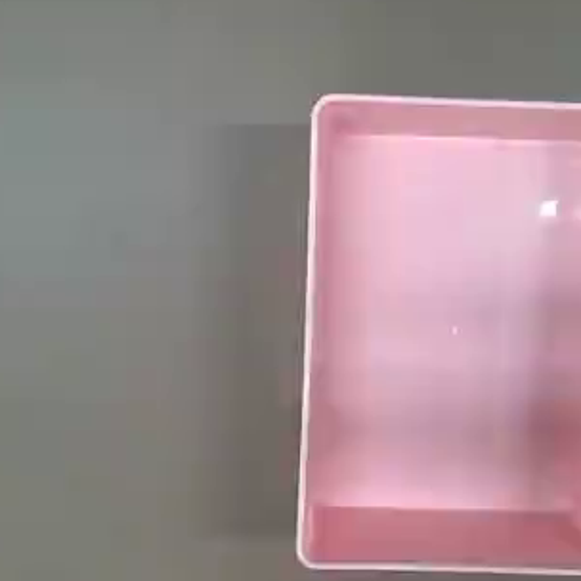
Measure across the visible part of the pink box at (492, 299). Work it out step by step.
Actual size ≈ 32.7 cm
Endpoints: (482, 571), (500, 101)
Apparent size = √((500 − 482)² + (571 − 101)²) = 470 px
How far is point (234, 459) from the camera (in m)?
0.61
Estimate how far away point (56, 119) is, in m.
0.56
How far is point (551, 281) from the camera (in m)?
0.58
